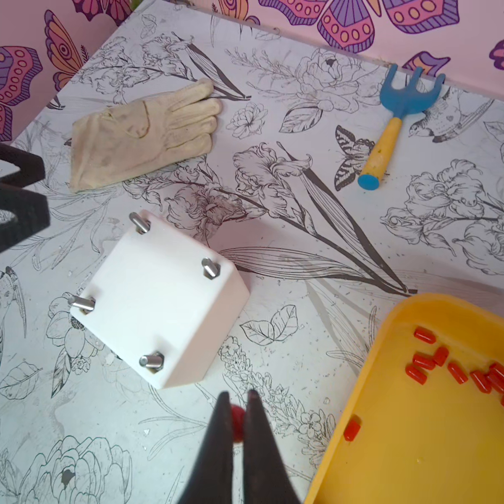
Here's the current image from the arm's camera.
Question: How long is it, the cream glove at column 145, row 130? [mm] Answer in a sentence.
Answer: The maximum extent of the cream glove at column 145, row 130 is roughly 240mm.

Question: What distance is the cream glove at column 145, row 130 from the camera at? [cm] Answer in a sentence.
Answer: Relative to the camera, the cream glove at column 145, row 130 sits at a depth of 44.2cm.

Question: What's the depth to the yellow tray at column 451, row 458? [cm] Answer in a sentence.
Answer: The camera is separated from the yellow tray at column 451, row 458 by 25.4cm.

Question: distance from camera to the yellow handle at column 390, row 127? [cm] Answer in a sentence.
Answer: The yellow handle at column 390, row 127 lies at roughly 36.2cm from the camera.

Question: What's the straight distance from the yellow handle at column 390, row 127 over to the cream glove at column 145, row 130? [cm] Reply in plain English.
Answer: Straight-line distance, the yellow handle at column 390, row 127 to the cream glove at column 145, row 130: 34.8cm.

